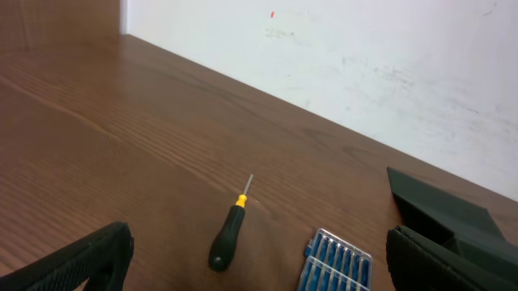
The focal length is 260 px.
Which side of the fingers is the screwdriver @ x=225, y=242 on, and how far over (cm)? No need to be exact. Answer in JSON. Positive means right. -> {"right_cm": -3}
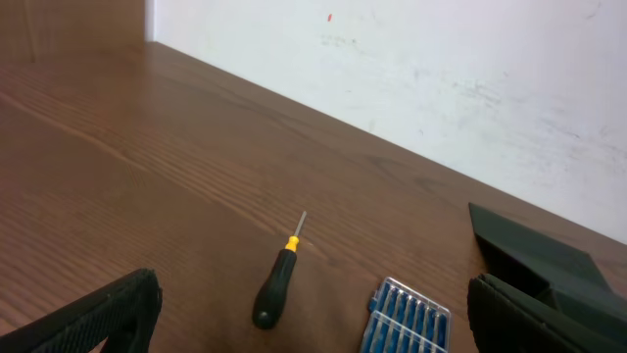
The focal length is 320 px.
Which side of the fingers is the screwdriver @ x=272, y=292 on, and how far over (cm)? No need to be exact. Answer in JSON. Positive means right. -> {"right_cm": -3}
